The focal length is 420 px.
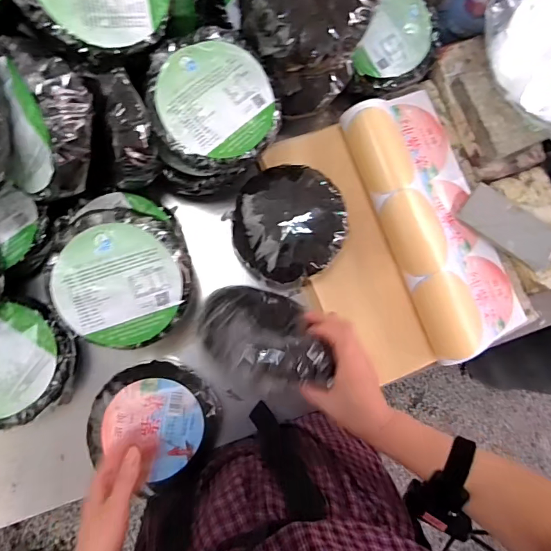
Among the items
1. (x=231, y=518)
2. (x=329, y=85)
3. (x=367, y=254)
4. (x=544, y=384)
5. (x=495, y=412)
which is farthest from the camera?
(x=495, y=412)

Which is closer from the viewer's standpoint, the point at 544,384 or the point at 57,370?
the point at 57,370

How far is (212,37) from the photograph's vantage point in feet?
1.828

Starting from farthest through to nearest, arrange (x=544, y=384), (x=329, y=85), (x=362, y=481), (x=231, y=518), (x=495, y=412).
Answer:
1. (x=495, y=412)
2. (x=544, y=384)
3. (x=329, y=85)
4. (x=362, y=481)
5. (x=231, y=518)

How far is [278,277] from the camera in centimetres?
62.1

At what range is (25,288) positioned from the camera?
2.028 ft

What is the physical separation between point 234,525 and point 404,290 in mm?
435

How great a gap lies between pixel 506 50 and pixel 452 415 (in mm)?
1156

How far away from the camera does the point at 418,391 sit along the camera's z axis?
140.5 centimetres

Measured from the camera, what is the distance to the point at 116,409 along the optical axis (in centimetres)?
56.9

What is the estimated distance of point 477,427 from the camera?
1416mm

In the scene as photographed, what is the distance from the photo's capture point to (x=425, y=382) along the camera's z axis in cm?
141.3

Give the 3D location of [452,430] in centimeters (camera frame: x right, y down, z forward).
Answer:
(59.6, 52.2, 141.5)

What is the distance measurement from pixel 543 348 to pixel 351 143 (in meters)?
0.754

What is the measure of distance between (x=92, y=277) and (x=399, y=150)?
49.3 centimetres

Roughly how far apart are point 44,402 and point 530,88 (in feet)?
2.767

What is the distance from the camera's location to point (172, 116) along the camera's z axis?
0.538m

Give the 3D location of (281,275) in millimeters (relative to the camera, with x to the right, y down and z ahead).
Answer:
(9, 1, 618)

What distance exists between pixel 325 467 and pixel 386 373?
27.5 centimetres

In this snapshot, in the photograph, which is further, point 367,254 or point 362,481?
point 367,254

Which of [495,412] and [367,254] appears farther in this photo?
[495,412]

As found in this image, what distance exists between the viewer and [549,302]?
29.42 inches

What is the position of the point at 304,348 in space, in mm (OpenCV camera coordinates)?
(31, 78, 446)
